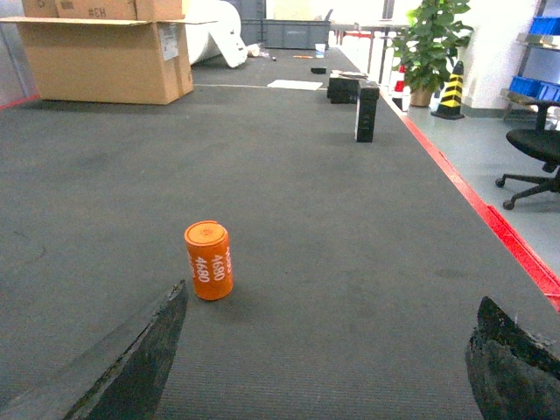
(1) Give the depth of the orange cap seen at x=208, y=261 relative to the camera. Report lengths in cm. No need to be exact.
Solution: 37
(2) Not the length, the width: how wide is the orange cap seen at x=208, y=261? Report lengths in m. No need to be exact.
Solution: 0.04
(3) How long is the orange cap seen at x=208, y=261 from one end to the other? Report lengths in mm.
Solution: 92
